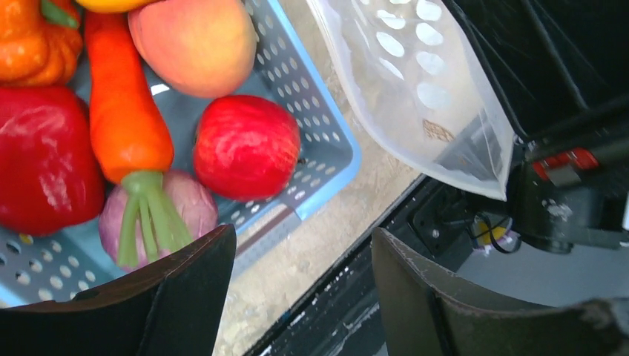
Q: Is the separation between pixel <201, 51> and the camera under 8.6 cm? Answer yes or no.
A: no
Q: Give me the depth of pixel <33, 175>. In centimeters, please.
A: 17.2 cm
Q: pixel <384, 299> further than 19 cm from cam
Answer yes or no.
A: no
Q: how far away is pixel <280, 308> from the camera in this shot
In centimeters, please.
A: 31.9 cm
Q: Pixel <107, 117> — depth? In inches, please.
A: 7.1 in
